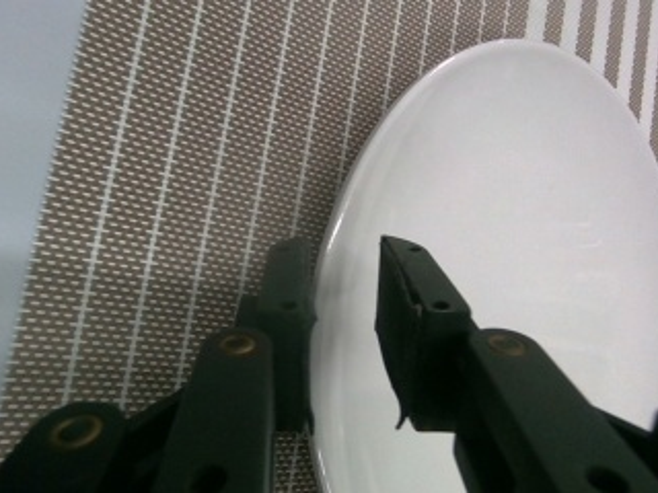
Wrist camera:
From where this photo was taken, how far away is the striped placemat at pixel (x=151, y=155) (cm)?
Maybe 11.0 centimetres.
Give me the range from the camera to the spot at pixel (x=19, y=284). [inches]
The spot at pixel (x=19, y=284) sits about 3.7 inches away.
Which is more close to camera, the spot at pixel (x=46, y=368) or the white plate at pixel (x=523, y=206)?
The spot at pixel (x=46, y=368) is closest.
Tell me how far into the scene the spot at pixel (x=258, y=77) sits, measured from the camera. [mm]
It's 125 millimetres away.
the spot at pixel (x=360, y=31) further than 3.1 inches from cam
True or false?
true
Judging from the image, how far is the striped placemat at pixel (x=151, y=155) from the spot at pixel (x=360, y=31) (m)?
My estimate is 0.079 metres.
